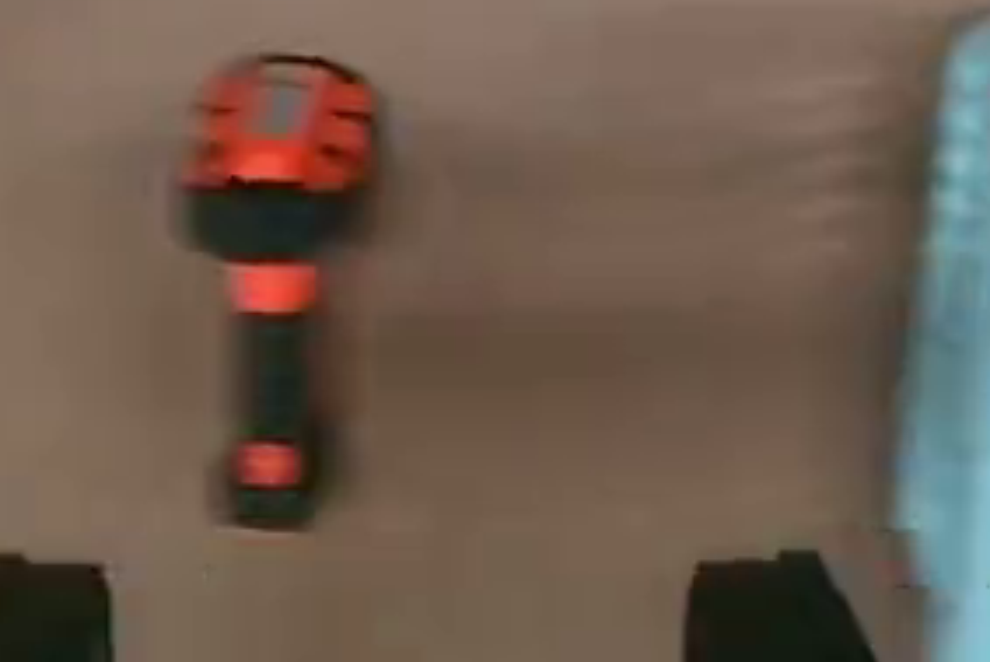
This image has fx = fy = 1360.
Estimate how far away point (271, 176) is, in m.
0.526
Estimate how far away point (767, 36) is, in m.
0.598
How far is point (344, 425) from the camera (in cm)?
63.8
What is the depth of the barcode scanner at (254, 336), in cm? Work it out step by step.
True size: about 19.7 cm
Edges: (227, 517), (298, 57)
Size in pixels = sqrt((298 - 227)^2 + (517 - 57)^2) = 465 px
Depth = focal length * true size / size in pixels = 1360 * 19.7 / 465 = 57.6 cm
